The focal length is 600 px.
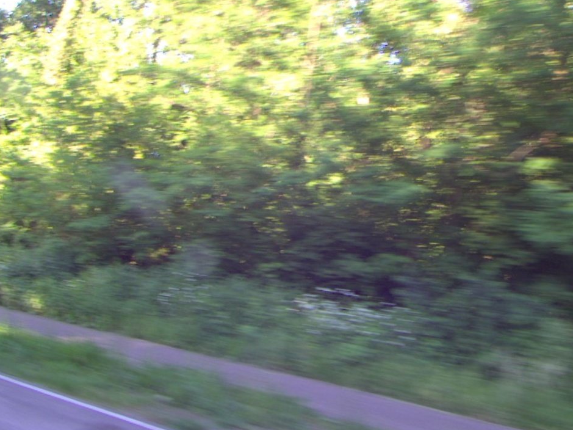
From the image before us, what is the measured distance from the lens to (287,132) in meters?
13.1

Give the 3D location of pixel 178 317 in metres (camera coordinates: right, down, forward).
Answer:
(-1.90, 1.73, 10.45)

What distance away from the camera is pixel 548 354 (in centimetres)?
825

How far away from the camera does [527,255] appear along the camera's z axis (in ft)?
36.0

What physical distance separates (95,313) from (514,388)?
24.5ft

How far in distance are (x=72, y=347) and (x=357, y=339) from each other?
442cm

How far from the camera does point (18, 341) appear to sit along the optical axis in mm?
7950

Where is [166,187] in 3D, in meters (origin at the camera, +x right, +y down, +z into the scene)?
(-2.52, -0.55, 12.64)

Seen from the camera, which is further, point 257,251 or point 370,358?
point 257,251

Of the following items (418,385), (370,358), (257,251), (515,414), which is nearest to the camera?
(515,414)

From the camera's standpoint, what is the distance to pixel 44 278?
41.7 feet

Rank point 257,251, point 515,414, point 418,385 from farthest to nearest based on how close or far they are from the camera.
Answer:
point 257,251 > point 418,385 > point 515,414

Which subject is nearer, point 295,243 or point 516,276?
point 516,276

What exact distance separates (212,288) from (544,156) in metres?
6.71

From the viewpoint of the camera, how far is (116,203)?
13892 millimetres

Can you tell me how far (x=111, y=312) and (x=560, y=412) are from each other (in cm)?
766

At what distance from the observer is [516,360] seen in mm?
8516

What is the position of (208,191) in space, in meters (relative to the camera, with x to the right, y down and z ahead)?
(-1.61, -0.46, 12.40)

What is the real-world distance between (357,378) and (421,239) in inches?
183

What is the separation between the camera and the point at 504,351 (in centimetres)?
849

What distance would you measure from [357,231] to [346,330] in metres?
2.95

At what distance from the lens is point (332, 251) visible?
1231cm

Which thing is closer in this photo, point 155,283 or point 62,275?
point 155,283
